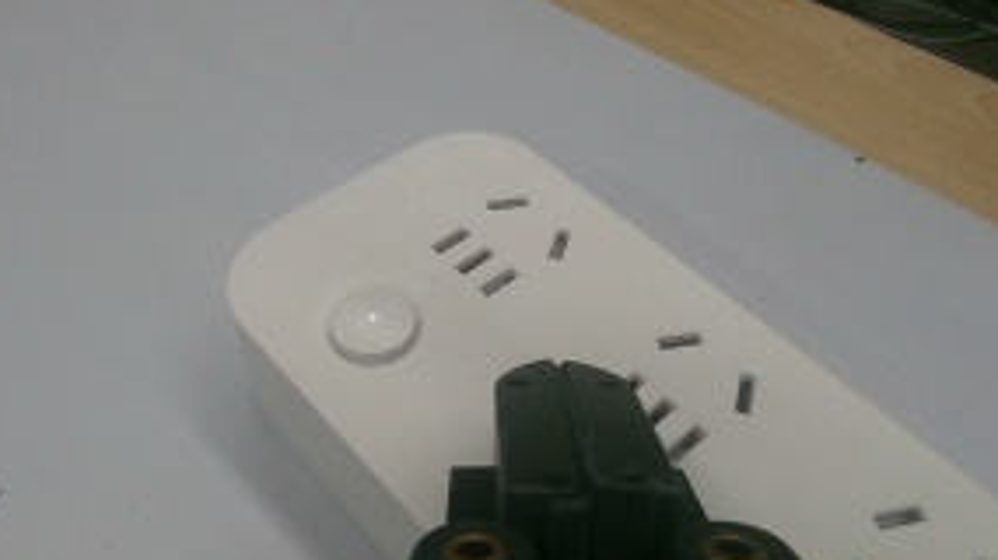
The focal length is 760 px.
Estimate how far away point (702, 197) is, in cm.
19.6
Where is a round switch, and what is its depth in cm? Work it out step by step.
Position in the image: (369, 323)
Opposite edges: (327, 327), (418, 327)
Size in pixels = 418 - 327 = 91 px
Physical size ≈ 1.5 cm
Distance = focal length * physical size / size in pixels = 760 * 1.5 / 91 = 12.5 cm
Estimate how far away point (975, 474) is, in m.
0.154
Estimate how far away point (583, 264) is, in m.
0.137
